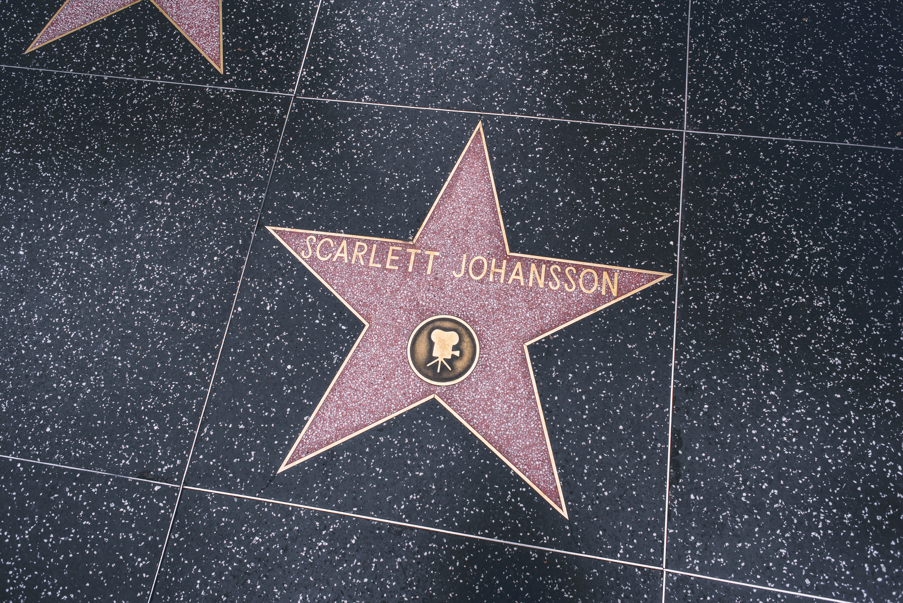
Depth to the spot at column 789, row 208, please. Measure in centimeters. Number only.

112.7

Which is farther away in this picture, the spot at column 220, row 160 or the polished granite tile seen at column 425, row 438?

spot at column 220, row 160

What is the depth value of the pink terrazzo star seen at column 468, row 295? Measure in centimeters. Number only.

109.9

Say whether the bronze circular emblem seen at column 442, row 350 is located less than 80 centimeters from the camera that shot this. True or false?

false

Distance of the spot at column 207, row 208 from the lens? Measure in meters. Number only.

1.187

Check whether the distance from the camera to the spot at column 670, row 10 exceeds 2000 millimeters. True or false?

false

